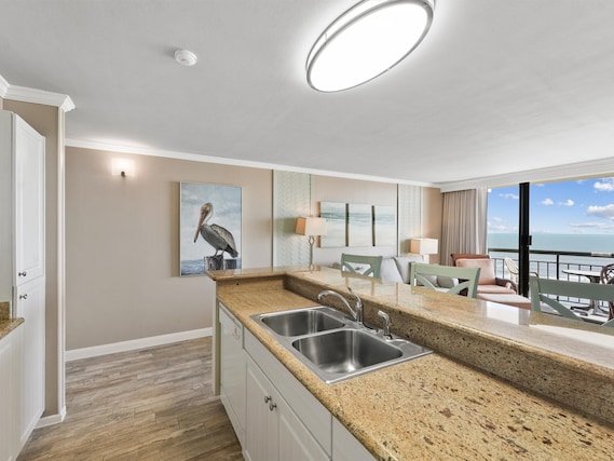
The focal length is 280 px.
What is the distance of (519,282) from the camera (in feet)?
15.7

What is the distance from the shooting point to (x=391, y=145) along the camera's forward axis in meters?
3.12

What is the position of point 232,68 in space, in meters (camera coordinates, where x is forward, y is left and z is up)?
(1.63, 0.44, 0.96)

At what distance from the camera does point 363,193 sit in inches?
194

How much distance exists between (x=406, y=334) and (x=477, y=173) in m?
4.32

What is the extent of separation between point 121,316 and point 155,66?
275cm

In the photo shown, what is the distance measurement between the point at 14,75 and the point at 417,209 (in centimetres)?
559

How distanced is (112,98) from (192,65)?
0.85m

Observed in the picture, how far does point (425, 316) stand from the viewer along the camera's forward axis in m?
1.23

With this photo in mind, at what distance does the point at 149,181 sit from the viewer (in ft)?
10.7

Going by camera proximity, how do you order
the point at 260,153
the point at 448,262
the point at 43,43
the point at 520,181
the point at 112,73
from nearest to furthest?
1. the point at 43,43
2. the point at 112,73
3. the point at 260,153
4. the point at 520,181
5. the point at 448,262

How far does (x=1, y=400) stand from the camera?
51.7 inches

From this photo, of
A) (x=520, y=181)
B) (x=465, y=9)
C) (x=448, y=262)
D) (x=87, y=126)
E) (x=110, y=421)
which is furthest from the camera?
(x=448, y=262)

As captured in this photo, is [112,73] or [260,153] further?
[260,153]

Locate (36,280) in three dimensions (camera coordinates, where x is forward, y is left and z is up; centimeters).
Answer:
(175, 174, -32)

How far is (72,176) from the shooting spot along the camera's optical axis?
2.90 metres

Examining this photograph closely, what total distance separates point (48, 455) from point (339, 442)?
2086mm

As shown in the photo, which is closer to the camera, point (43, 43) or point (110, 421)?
point (43, 43)

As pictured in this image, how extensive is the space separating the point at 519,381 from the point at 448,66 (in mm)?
1594

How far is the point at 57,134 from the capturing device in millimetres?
1911

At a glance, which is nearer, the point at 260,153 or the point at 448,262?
the point at 260,153

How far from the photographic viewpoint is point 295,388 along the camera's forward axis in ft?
3.34

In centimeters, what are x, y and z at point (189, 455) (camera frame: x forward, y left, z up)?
(172, 74, -140)
